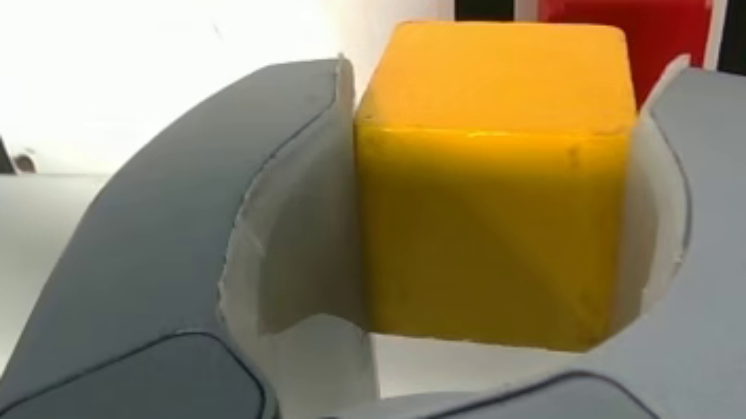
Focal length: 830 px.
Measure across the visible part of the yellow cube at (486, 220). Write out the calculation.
Physical size: about 5.3 cm
Endpoints: (476, 340), (503, 23)
Size in pixels = sqrt((503 - 476)^2 + (340 - 23)^2) = 318 px
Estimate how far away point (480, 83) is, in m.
0.12
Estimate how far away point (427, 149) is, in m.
0.11
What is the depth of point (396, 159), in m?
0.12
